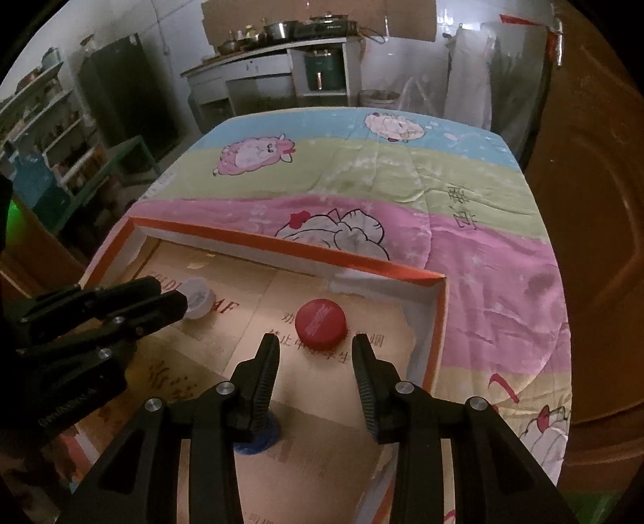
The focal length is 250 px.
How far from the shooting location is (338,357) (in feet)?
0.451

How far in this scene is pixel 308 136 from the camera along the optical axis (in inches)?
11.87

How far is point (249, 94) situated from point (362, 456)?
80.35 inches

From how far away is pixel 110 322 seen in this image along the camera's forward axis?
88 mm

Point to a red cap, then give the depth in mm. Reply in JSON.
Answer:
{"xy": [321, 322], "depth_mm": 139}

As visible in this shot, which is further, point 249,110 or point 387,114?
point 249,110

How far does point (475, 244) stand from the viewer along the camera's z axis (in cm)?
17.3

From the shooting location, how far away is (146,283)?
0.142m

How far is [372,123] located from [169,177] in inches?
12.40

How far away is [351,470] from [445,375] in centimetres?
7.7

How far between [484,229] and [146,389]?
11.92 inches

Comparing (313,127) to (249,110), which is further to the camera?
(249,110)

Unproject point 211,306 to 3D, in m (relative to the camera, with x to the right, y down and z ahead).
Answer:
(-0.076, 0.021, 0.167)

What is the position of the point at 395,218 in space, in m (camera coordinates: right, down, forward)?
(0.065, -0.048, 0.197)

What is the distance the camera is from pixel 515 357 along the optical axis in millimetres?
121

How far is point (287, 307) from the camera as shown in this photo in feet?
0.530

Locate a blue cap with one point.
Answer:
[257,441]

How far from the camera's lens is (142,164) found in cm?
178.2

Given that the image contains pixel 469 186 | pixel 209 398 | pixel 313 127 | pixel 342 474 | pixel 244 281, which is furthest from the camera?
pixel 313 127
